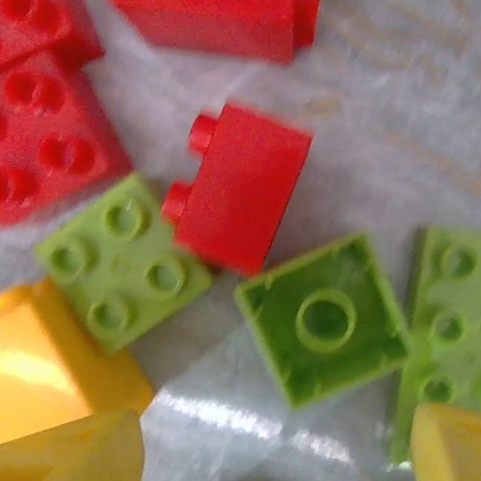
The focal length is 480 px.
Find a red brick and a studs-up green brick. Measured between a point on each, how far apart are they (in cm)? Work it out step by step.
Red brick: pixel (238, 187), depth ≈ 9.8 cm
Studs-up green brick: pixel (477, 320), depth ≈ 12.0 cm
Difference across the image ≈ 6.6 cm
Depth difference = 12.0 − 9.8 = 2.2 cm
Total distance = √(difference across the image² + depth difference²) = √(6.6² + 2.2²) = 7.0 cm
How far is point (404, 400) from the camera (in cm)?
12.3
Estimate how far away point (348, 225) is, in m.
0.129
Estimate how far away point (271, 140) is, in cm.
9.7
